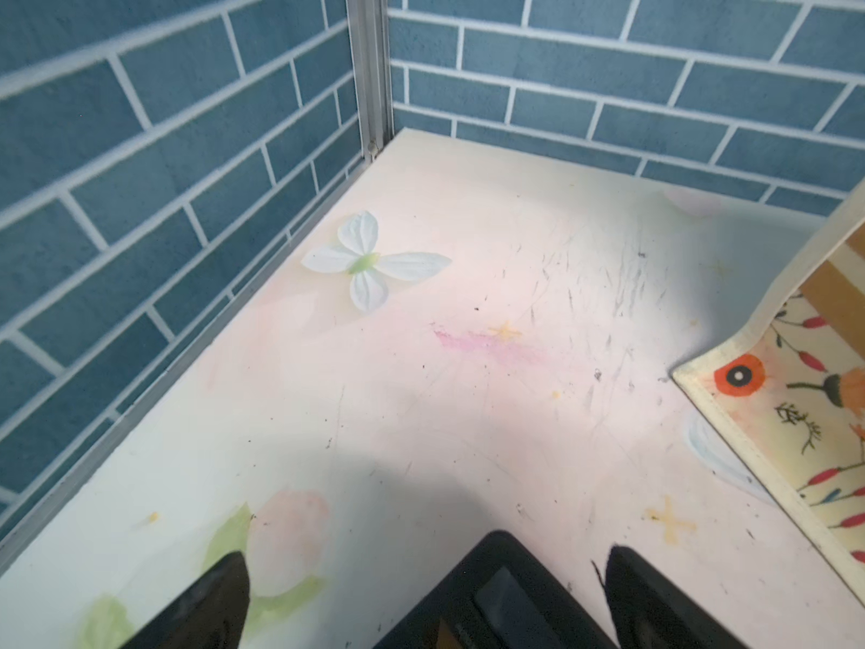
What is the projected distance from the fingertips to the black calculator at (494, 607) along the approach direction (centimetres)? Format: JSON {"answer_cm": 1.8}
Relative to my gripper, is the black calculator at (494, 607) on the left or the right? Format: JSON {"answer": "right"}
